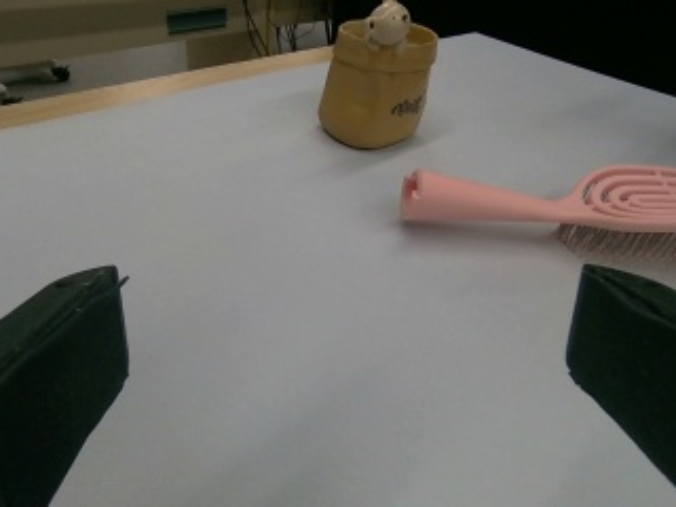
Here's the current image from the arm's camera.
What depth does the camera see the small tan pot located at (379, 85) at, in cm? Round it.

about 33 centimeters

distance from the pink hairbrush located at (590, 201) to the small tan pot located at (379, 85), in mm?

about 156 millimeters

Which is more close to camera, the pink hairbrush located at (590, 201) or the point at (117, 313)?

the point at (117, 313)

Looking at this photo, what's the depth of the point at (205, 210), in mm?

about 276 millimeters

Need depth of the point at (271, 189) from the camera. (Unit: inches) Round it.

about 12 inches

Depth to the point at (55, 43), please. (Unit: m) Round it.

about 1.21 meters

